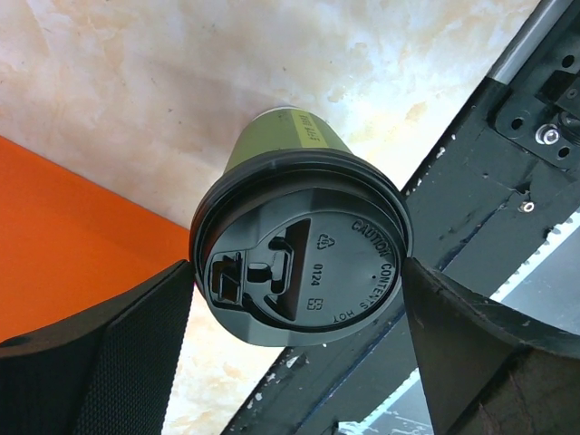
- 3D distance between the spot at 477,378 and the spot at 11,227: 21.3 centimeters
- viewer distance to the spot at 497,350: 7.7 centimeters
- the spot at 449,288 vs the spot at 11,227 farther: the spot at 11,227
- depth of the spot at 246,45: 21.6 centimeters
